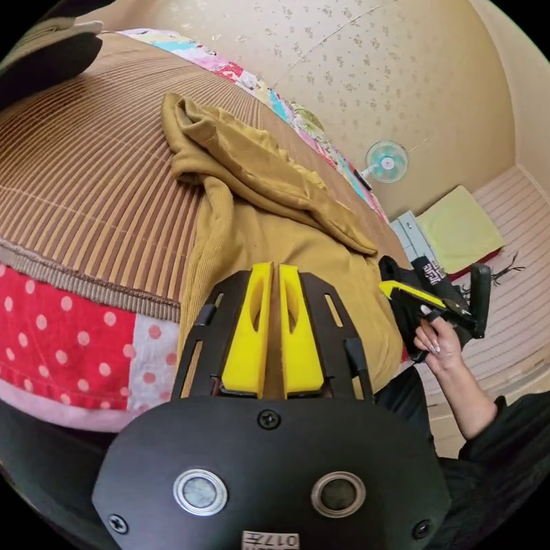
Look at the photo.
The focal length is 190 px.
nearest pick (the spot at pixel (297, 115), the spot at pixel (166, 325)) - the spot at pixel (166, 325)
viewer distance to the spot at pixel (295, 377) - 6.5 cm
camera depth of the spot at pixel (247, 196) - 25.2 cm
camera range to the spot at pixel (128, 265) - 12.7 cm
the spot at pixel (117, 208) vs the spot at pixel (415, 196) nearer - the spot at pixel (117, 208)
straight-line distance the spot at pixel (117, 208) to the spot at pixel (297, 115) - 161.3 cm
